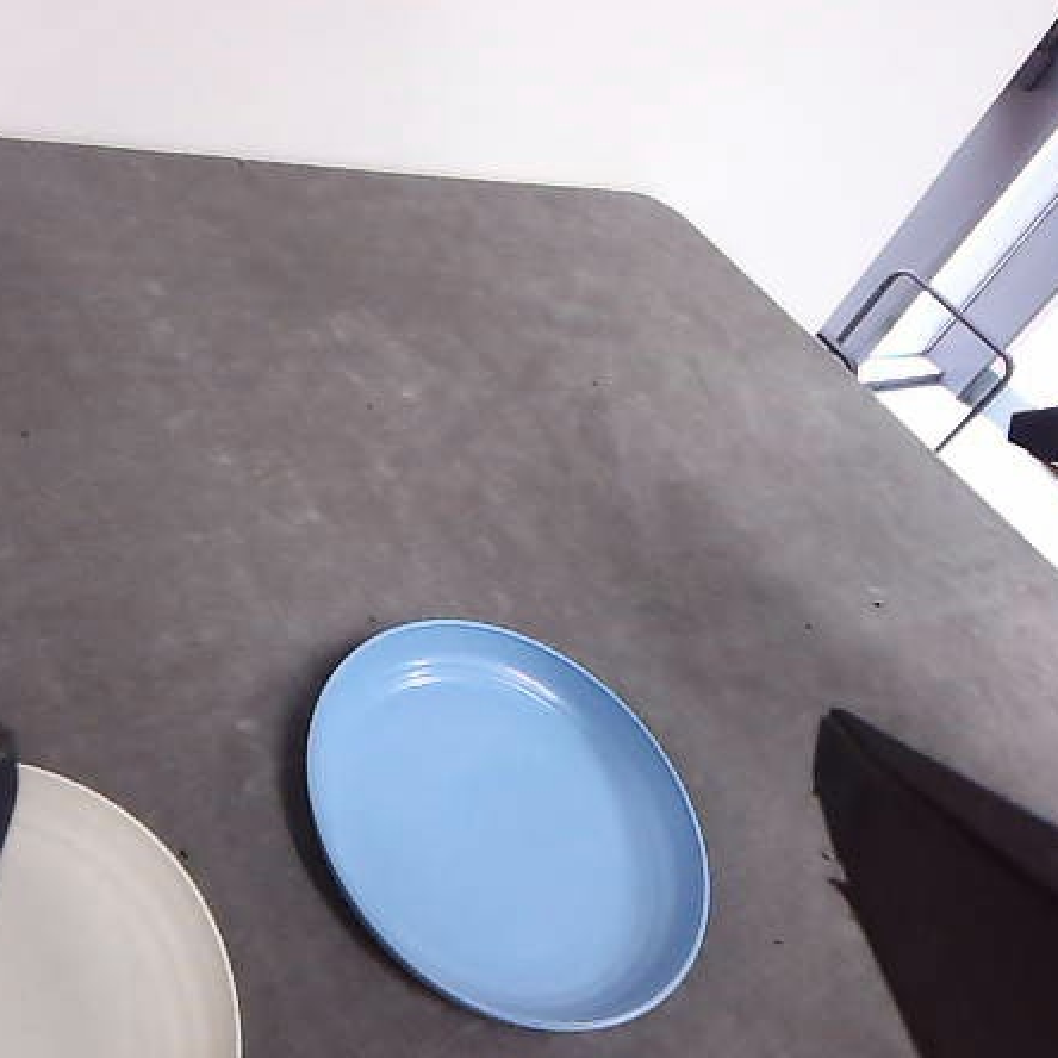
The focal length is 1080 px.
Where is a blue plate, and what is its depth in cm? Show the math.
Position in the image: (506, 818)
Edges: (348, 656), (663, 994)
Size in the image = √((663 − 348)² + (994 − 656)²) = 462 px
True size ≈ 19.5 cm
Distance = focal length × true size / size in the image = 1080 × 19.5 / 462 = 45.6 cm
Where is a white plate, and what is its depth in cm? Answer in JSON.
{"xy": [98, 956], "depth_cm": 39.0}
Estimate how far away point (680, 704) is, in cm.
62.2
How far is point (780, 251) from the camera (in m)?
1.49
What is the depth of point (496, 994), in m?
0.43
